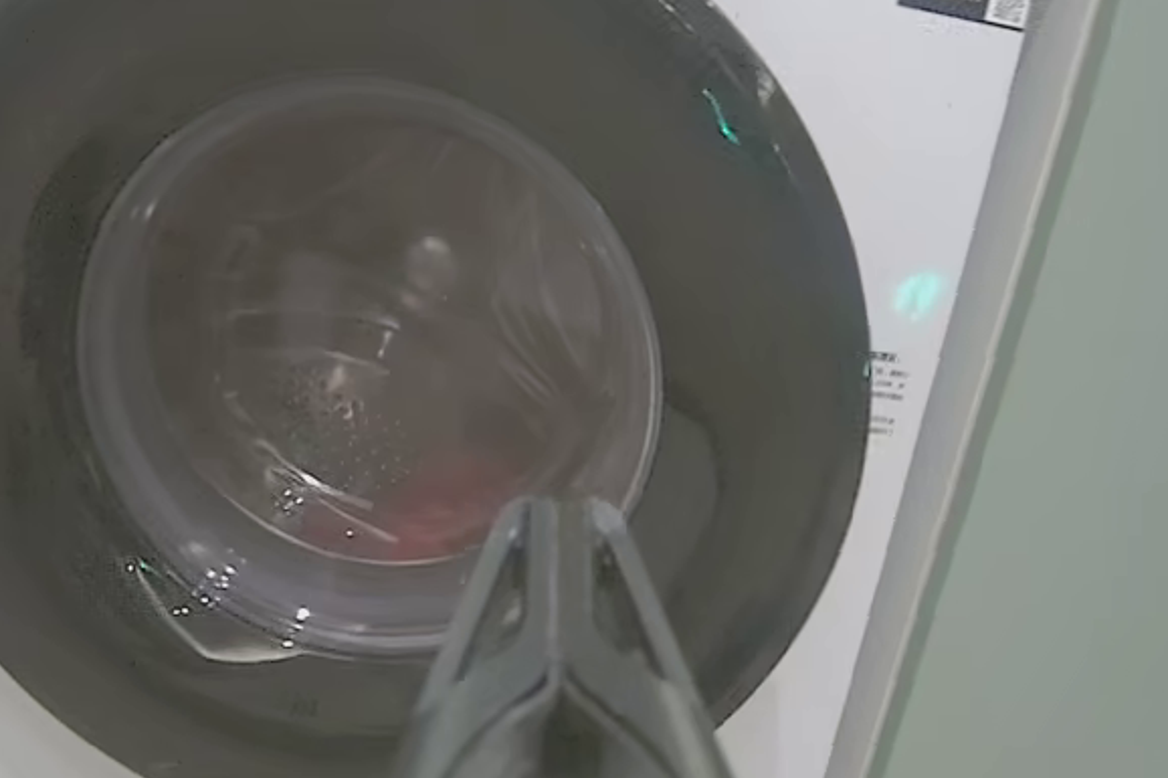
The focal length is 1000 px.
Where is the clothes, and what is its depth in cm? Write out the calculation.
Location: (451, 492)
Edges: (396, 561), (484, 455)
Span in the image = √((484 - 396)² + (561 - 455)²) = 138 px
Actual span ≈ 8.5 cm
Depth = focal length × actual span / span in the image = 1000 × 8.5 / 138 = 61.6 cm
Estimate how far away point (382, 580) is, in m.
0.59
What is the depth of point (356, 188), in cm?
51.4
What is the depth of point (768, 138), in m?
0.47
